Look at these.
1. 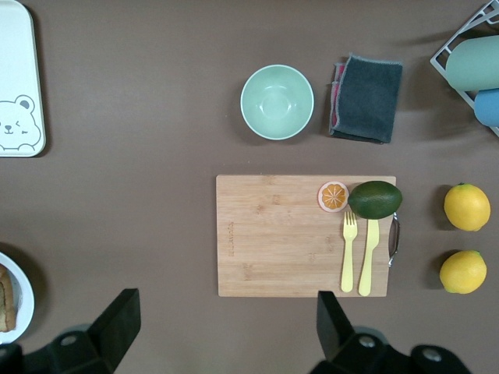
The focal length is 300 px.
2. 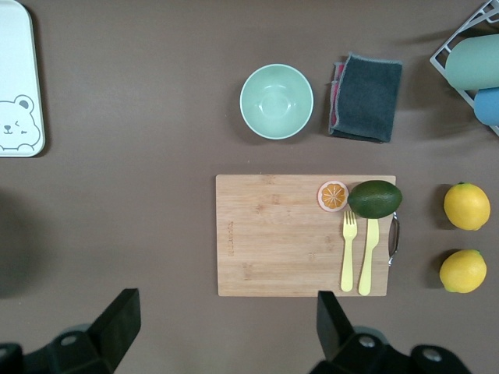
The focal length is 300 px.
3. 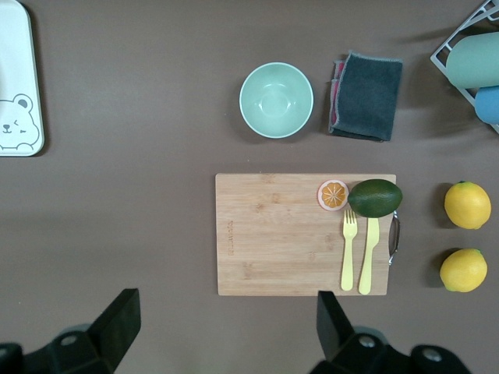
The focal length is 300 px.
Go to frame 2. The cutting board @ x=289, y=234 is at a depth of 57 centimetres.
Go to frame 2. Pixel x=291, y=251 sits 57 centimetres from the camera.
